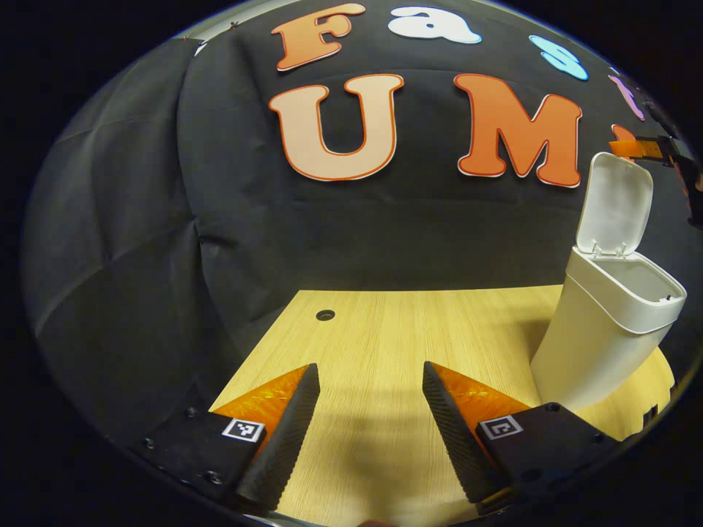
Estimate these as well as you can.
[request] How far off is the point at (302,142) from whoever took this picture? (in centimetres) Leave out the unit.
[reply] 46.7
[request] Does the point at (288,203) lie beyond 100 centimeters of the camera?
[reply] no
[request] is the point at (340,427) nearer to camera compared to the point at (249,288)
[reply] yes
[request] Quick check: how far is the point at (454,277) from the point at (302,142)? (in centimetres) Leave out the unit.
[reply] 55.2
